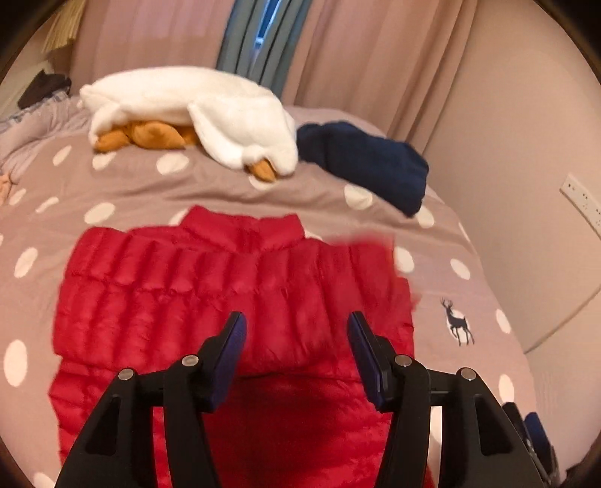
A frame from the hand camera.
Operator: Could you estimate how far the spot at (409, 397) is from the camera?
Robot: Its depth is about 5.7cm.
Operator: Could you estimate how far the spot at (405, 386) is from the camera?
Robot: Its depth is about 6.2cm.
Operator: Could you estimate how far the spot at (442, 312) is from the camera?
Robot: Its depth is about 35.9cm.
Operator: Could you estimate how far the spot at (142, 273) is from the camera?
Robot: Its depth is about 21.1cm.
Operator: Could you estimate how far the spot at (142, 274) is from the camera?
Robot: Its depth is about 21.0cm.
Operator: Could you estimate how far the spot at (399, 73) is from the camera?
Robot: Its depth is about 85.0cm.
